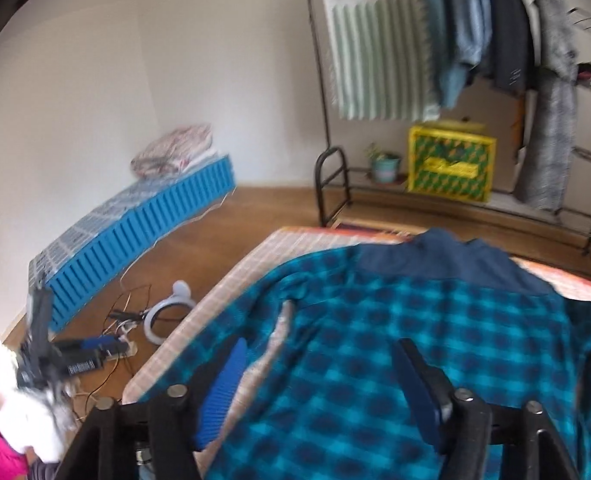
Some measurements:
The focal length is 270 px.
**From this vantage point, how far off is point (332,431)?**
Estimated at 27.6cm.

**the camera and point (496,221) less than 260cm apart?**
yes

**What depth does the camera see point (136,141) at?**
217.9cm.

